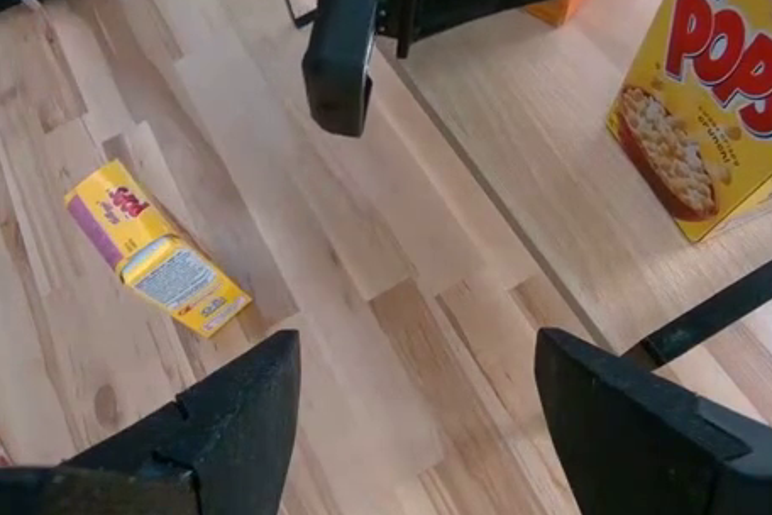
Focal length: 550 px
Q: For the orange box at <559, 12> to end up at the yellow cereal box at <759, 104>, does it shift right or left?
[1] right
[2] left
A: 1
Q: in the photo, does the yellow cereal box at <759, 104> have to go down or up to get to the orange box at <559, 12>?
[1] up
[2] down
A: 1
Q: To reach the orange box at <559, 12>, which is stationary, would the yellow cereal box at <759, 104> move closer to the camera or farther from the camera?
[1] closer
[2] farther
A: 2
